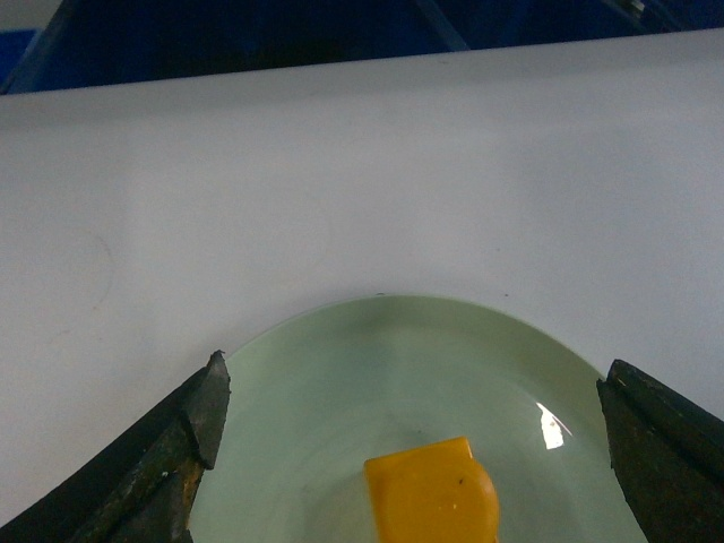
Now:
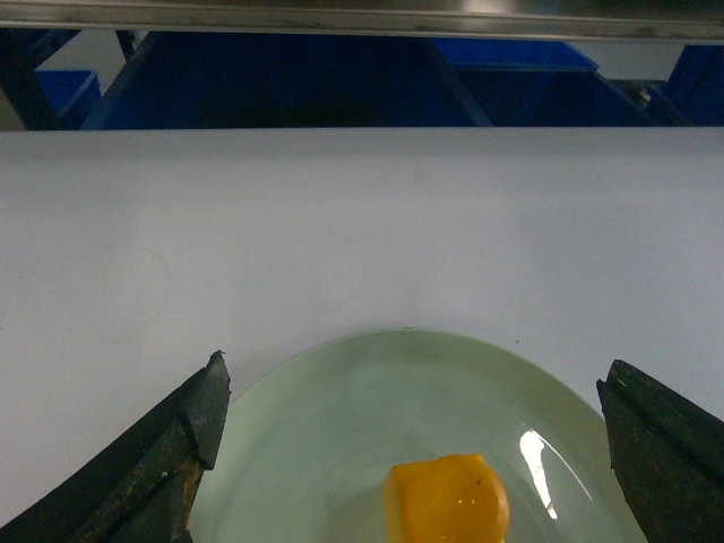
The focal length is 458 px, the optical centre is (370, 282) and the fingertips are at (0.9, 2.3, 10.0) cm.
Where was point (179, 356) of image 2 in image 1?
[129, 346]
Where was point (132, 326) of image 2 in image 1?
[73, 319]
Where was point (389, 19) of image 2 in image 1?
out of view
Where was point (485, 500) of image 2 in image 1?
[469, 502]
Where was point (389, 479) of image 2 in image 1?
[364, 474]
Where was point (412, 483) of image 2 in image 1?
[388, 482]
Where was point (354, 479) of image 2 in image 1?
[333, 466]
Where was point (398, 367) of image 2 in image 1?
[375, 337]
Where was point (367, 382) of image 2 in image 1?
[340, 357]
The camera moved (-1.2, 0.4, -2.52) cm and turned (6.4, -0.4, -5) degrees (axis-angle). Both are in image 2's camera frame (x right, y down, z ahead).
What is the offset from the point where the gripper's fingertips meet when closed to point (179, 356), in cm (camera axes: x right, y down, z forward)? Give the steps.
Same point in image 1: (129, 346)
Lens distortion: small
Corrected for the turn = (129, 346) rotated by (-6.4, 0.4, 5) degrees = (121, 377)
Shift in x = 121 - 179 = -58 px
Pixels from centre = 121 - 370 = -249 px
Depth = (focal length * move right - pixels from centre * move ahead) / shift = (458 * (-1.2) - (-249) * (-2.52)) / (-58) = (-549.6 - 627.48) / (-58) = -1177.08 / (-58) = 20.3 cm
Right of the camera = (x - centre x) * depth / focal length = (179 - 370) * 20.3 / 458 = -8.5 cm
Down from the camera = (y - centre y) * depth / focal length = (356 - 282) * 20.3 / 458 = 3.3 cm
Offset = (right, down, depth) - fingertips = (-8.5, 3.3, 20.3) - (0.9, 2.3, 10.0) = (-9.4, 1.0, 10.3) cm
Between the fingers? no
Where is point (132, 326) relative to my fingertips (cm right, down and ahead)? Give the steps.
Same point in image 1: (73, 319)
Lens distortion: small
Corrected for the turn = (73, 319) rotated by (-6.4, 0.4, 5) degrees = (70, 345)
Shift in x = 70 - 132 = -62 px
Pixels from centre = 70 - 370 = -300 px
Depth = (focal length * move right - pixels from centre * move ahead) / shift = (458 * (-1.2) - (-300) * (-2.52)) / (-62) = (-549.6 - 756) / (-62) = -1305.6 / (-62) = 21.1 cm
Right of the camera = (x - centre x) * depth / focal length = (132 - 370) * 21.1 / 458 = -11.0 cm
Down from the camera = (y - centre y) * depth / focal length = (326 - 282) * 21.1 / 458 = 2.0 cm
Offset = (right, down, depth) - fingertips = (-11.0, 2.0, 21.1) - (0.9, 2.3, 10.0) = (-11.9, -0.3, 11.1) cm
Between the fingers? no
